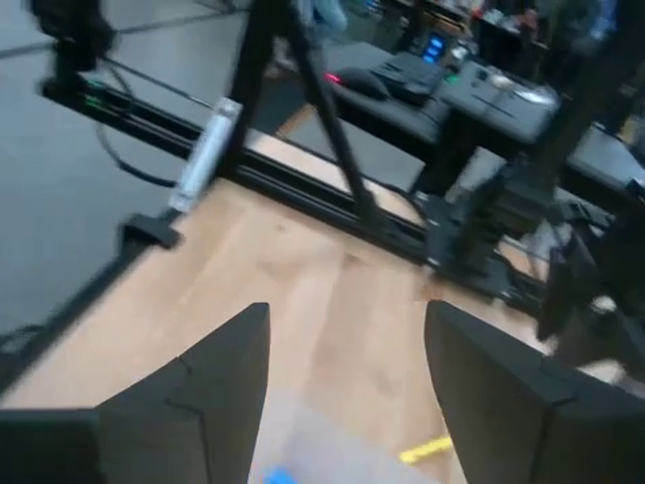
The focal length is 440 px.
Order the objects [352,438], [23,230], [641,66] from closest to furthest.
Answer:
[352,438], [641,66], [23,230]

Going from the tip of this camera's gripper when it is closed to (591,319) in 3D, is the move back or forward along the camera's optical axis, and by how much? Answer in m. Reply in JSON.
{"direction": "forward", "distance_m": 0.176}

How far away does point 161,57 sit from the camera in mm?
3101

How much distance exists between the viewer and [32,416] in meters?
0.034

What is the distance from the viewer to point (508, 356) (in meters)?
0.076

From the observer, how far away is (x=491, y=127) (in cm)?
82.1

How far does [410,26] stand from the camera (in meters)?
3.570

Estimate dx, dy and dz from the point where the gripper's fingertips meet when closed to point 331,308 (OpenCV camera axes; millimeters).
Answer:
(2, 53, 365)

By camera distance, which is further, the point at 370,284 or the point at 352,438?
the point at 370,284

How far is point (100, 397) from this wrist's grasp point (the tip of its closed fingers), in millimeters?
280

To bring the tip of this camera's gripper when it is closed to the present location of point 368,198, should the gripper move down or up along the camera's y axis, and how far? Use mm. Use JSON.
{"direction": "up", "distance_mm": 77}

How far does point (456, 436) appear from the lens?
0.089 meters

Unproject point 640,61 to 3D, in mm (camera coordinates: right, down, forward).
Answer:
(303, -172, 420)

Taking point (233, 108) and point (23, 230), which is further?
point (23, 230)

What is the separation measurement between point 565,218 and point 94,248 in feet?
5.125

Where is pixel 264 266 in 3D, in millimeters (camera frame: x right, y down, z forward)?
(-66, 28, 487)

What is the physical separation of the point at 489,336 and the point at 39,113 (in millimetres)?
2511

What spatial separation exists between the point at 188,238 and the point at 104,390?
199 millimetres

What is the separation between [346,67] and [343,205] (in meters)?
0.430

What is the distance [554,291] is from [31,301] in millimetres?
1438

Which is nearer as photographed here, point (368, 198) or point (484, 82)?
point (368, 198)

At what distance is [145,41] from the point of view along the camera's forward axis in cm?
324.0

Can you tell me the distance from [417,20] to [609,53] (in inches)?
140.09

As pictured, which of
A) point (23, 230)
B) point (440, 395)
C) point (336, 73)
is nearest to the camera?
point (440, 395)

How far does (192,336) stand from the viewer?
0.381 m

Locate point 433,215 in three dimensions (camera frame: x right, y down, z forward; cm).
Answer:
(17.3, -4.1, 68.8)

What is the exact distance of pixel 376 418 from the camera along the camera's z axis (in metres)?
0.387
